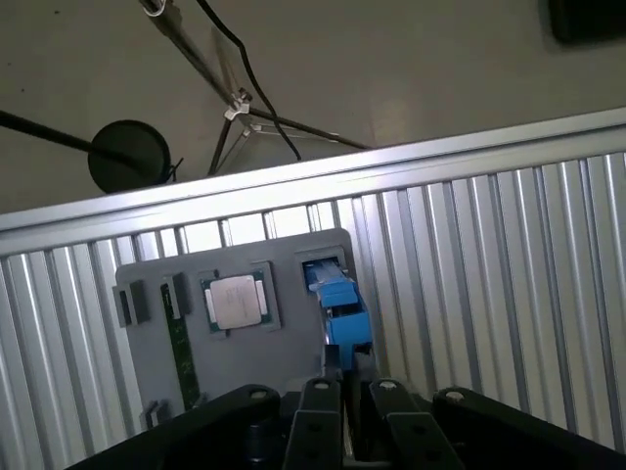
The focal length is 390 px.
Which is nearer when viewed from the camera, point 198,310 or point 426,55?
point 198,310

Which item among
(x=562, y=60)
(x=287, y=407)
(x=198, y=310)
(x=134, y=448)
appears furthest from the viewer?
(x=562, y=60)

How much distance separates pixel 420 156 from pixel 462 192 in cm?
4.9

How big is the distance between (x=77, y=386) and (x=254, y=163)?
83.1 cm

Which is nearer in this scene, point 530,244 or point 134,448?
point 134,448

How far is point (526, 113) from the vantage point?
1.127m

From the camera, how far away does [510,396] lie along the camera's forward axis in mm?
342

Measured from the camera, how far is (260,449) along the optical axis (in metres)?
0.103

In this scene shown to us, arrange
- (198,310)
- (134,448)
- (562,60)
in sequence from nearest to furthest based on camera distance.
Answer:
(134,448)
(198,310)
(562,60)

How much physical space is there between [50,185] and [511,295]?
4.114 feet

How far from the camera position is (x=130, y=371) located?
341 mm

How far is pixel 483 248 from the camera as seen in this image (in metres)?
0.341

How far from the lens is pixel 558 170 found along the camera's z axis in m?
0.341

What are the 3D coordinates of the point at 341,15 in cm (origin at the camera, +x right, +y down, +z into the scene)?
(8.6, -66.4, 113.4)

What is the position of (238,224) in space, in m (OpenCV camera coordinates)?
(-0.066, -0.014, 0.342)

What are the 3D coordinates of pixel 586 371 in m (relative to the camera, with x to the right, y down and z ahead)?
(0.244, 0.117, 0.341)

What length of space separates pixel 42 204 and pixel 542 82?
151.5 centimetres

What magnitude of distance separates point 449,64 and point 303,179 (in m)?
1.000

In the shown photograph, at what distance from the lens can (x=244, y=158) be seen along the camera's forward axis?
109.3cm

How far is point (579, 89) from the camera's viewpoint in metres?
1.123

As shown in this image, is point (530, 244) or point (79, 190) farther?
point (79, 190)

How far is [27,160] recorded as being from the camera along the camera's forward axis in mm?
1134

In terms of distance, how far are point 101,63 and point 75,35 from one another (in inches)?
4.34
